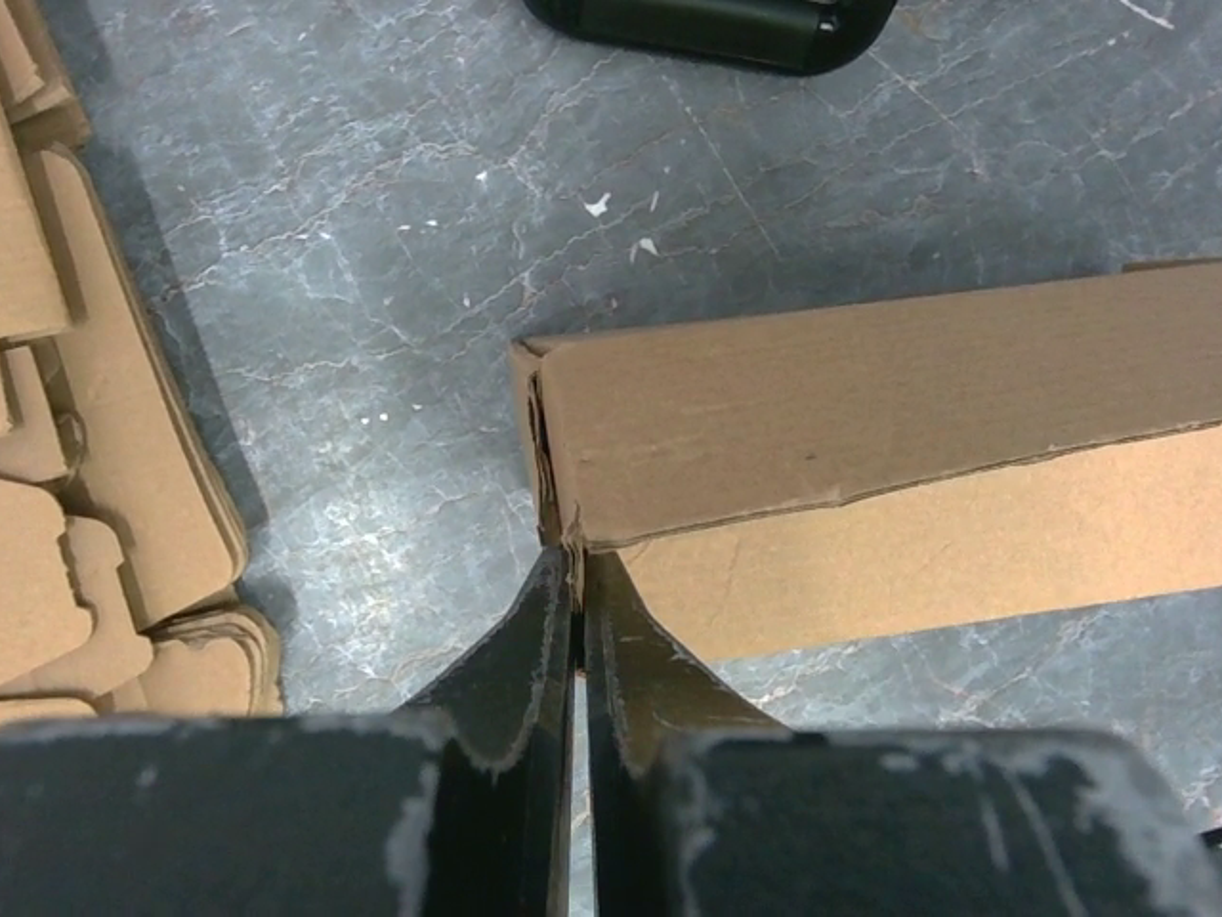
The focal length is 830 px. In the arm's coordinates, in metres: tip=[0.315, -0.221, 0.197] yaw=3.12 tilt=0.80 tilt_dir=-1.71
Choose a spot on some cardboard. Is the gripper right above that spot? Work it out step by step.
Cardboard: at (940, 459)
Spot straight below the gripper: (533, 465)
Error right in the image ≈ 0.065 m
Error up in the image ≈ 0.017 m
Image right, in the arm's axes = (cos(yaw), sin(yaw)) = (cos(3.12), sin(3.12)) = (-1.000, 0.022)
Image up, in the arm's axes = (-sin(yaw), cos(yaw)) = (-0.022, -1.000)
Move = error right × image right + error up × image up = 0.065 × (-1.000, 0.022) + 0.017 × (-0.022, -1.000) = (-0.065, -0.016) m
Target = tip + move = (0.315, -0.221) + (-0.065, -0.016) = (0.250, -0.237) m
Distance to move = √((-0.065)² + (-0.016)²) = 0.067 m
Lined up (within 0.02 m)? 0.067 ≥ 0.02, so no
